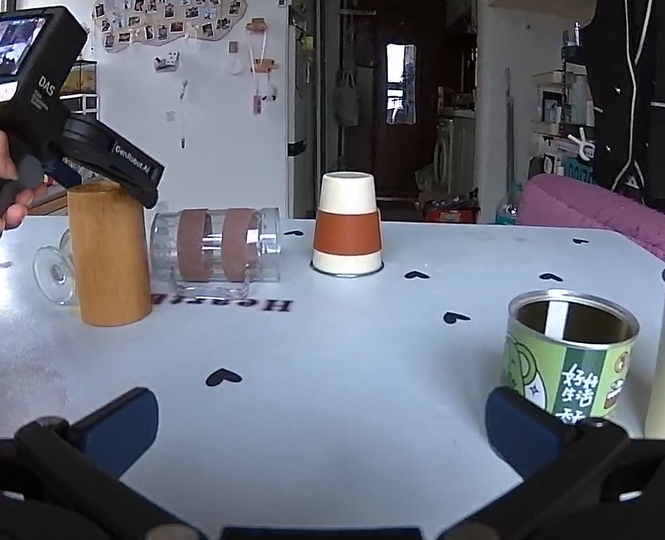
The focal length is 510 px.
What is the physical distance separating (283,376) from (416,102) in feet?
14.551

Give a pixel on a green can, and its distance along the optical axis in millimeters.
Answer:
(569,356), 219 millimeters

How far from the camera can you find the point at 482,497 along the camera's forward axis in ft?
0.759

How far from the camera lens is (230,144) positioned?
8.641 feet

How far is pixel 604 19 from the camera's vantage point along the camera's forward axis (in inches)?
36.78

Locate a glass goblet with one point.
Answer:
(55, 270)

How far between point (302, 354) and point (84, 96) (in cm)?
269.8

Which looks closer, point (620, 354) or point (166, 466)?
point (620, 354)

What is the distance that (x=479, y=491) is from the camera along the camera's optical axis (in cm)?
23.6

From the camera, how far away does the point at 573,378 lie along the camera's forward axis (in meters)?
0.221

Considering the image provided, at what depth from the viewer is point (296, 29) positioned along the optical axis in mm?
2535

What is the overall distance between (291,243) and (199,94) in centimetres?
219.7

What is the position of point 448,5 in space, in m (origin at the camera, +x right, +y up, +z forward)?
(1.025, 2.322, 3.985)

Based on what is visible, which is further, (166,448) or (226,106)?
(226,106)

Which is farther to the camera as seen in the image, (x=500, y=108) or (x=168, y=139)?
(x=168, y=139)

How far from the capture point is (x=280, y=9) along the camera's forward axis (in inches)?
94.08

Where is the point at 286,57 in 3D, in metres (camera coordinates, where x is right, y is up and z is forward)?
(-0.235, 1.095, 2.470)

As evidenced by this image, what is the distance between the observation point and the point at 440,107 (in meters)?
4.375

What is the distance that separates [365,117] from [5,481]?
15.150 ft
